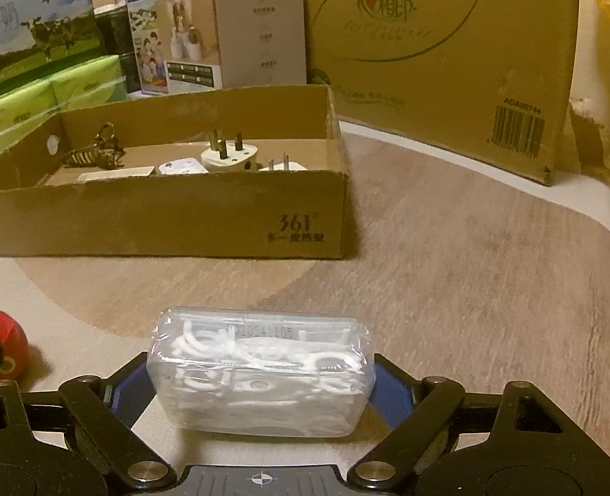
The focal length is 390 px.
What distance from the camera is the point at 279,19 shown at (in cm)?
40.0

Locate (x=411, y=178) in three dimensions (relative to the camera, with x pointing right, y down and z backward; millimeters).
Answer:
(102, -66, -358)

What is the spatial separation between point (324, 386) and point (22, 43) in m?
0.681

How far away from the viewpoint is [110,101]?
0.572 m

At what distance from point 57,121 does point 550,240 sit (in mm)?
548

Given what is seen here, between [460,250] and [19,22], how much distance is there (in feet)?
2.278

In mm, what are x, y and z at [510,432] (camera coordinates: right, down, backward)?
(43, 36, -64)

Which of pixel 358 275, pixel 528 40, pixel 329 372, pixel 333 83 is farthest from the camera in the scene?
pixel 333 83

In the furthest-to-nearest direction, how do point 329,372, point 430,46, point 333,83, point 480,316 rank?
point 333,83 > point 430,46 > point 480,316 > point 329,372

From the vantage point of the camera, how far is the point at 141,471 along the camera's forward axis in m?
0.053

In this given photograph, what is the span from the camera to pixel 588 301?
0.225 meters

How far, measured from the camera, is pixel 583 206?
327 mm

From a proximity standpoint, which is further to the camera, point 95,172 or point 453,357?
point 95,172

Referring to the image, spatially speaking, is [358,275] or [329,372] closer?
[329,372]

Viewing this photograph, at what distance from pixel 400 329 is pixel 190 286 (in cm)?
13.5

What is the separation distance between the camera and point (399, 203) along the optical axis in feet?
1.066

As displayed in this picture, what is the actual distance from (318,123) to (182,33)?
19.3 centimetres

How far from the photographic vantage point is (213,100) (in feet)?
1.305

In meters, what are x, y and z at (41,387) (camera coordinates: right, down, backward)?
(-0.150, 0.080, -0.175)

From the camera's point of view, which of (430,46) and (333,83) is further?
(333,83)

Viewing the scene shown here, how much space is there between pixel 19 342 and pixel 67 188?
11.1 centimetres

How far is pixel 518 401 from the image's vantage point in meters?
0.077

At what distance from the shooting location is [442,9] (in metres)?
0.326
